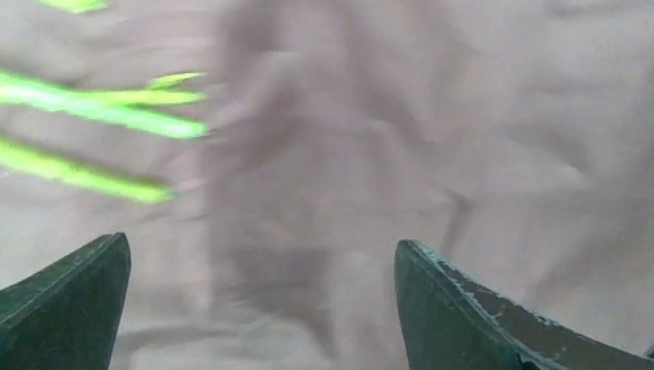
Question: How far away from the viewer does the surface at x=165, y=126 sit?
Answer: About 18.3 cm

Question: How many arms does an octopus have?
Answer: An octopus has eight arms.

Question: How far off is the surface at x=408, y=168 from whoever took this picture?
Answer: About 19.6 cm

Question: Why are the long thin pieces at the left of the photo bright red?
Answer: They aren't red; they are bright green.

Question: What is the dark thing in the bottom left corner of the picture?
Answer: It looks like one of the gripper's fingers.

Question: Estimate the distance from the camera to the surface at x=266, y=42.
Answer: About 17.8 cm

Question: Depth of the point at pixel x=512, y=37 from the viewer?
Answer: About 18.6 cm

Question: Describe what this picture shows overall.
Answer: The camera looks at a wrinkled, greyish-brown sheet that fills the background. A few thin, bright green strips or stems lie toward the upper left, and two dark gripper fingers reach in from the bottom.

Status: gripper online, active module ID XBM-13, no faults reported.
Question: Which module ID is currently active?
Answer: XBM-13

